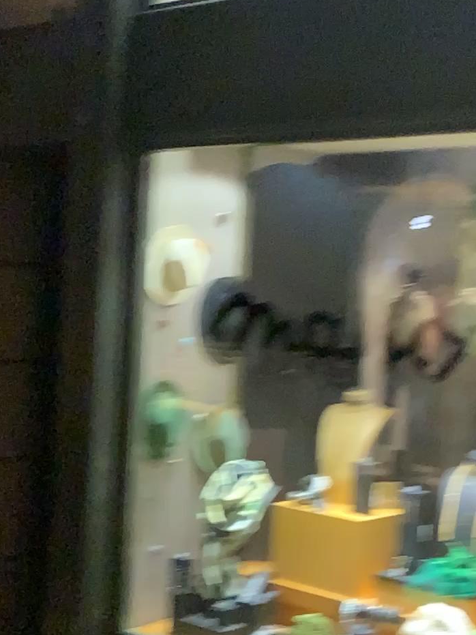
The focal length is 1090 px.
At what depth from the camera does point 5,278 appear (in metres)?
4.78

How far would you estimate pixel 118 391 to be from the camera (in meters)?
4.03

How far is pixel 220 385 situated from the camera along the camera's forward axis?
451 cm

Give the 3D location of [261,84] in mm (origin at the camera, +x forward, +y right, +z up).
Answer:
(3641, 78, 782)

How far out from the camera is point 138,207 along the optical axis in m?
4.04

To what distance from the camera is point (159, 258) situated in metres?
4.18

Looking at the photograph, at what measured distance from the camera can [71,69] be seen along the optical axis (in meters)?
4.15

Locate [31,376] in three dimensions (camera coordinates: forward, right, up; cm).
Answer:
(483, -92, -26)

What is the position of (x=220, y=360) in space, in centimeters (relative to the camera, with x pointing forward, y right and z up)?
(449, -7, -18)

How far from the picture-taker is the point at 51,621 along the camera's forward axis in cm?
410

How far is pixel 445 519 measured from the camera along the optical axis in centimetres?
407

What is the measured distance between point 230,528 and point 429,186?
175 centimetres

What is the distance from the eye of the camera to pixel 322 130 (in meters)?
3.53
